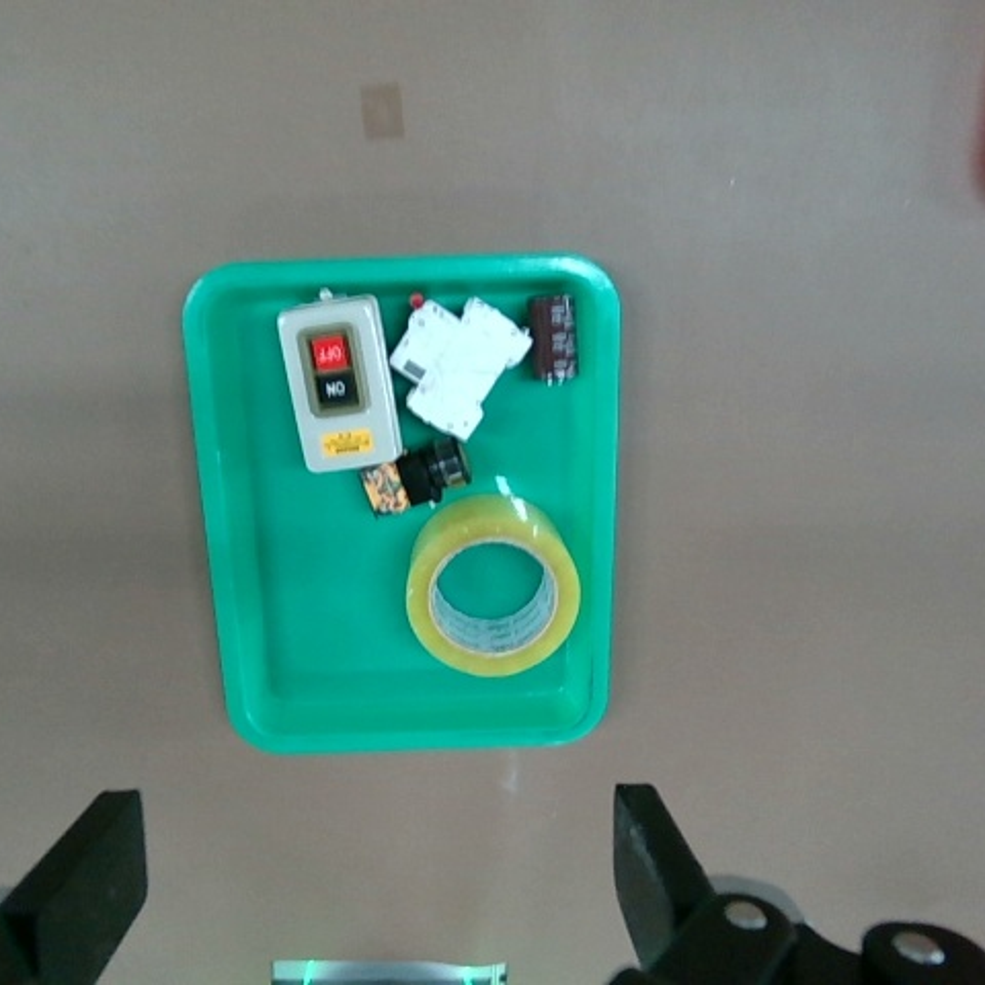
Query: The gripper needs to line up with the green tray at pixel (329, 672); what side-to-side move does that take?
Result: Left by 6.5 cm.
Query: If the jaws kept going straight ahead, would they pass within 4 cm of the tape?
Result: No.
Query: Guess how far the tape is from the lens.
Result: 52.3 cm.
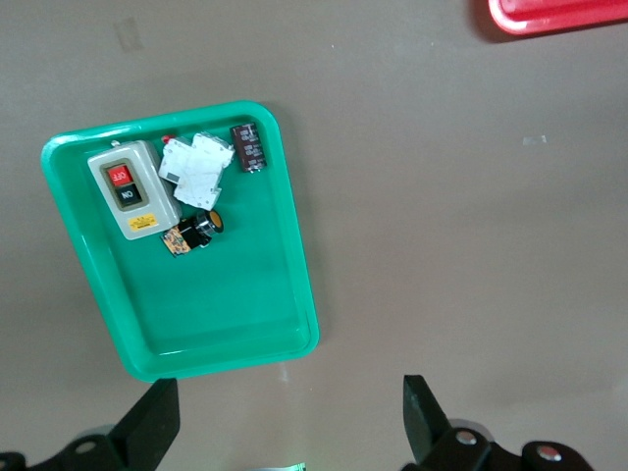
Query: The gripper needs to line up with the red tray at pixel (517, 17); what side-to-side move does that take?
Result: Right by 22.3 cm.
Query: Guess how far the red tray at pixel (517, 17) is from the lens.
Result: 40.0 cm.
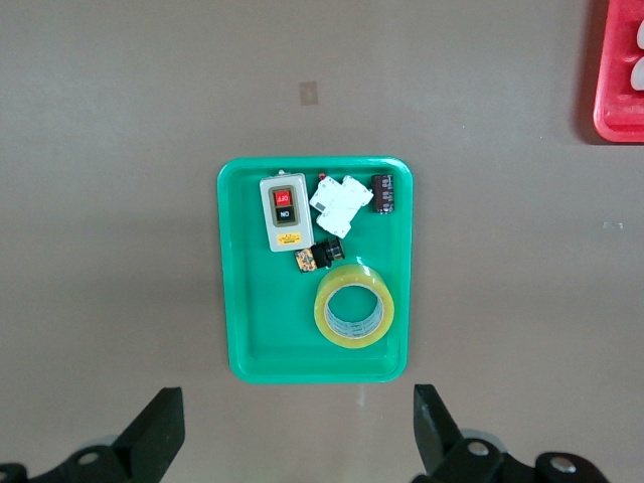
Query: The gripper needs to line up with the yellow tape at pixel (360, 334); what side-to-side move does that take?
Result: Right by 6.0 cm.
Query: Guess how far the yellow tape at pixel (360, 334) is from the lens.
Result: 55.4 cm.
